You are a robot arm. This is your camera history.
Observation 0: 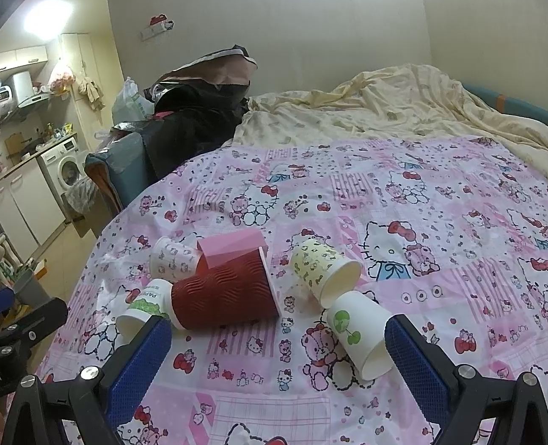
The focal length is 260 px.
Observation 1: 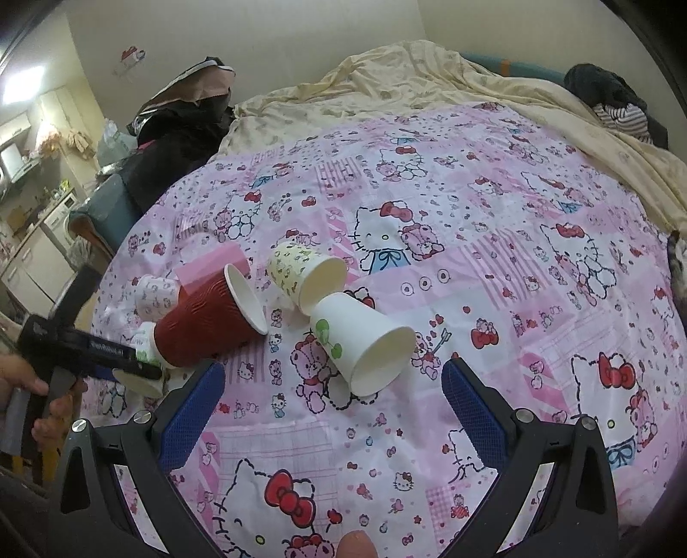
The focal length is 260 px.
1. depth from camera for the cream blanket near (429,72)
89.6 cm
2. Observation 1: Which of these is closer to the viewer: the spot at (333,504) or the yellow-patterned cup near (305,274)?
the spot at (333,504)
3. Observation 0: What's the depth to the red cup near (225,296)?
27.0 cm
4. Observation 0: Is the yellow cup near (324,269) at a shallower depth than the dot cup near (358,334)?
no
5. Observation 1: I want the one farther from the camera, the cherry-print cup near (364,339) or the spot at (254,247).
the spot at (254,247)
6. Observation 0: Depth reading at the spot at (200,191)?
59.7 cm
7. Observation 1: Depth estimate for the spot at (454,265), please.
27.9 cm
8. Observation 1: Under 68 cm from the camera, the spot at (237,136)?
no
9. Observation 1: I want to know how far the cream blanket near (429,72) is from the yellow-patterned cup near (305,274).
129.4 cm
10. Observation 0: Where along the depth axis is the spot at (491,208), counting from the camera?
38.7 cm
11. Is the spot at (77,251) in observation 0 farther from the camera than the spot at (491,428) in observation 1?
yes
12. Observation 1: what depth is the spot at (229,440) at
21.6 cm
